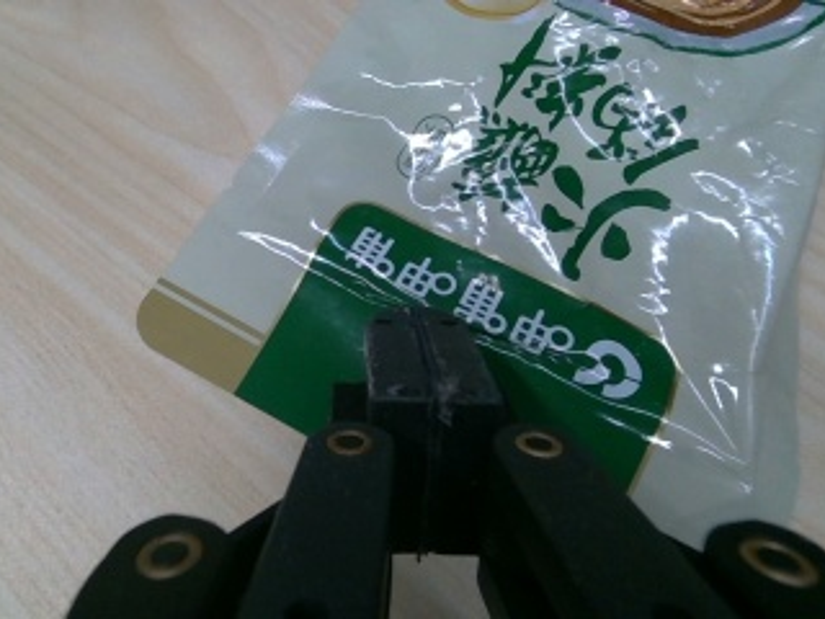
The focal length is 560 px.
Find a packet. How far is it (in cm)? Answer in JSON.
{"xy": [534, 163], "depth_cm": 13.3}
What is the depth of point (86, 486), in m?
0.108
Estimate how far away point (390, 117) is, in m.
0.139
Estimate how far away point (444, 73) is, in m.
0.143
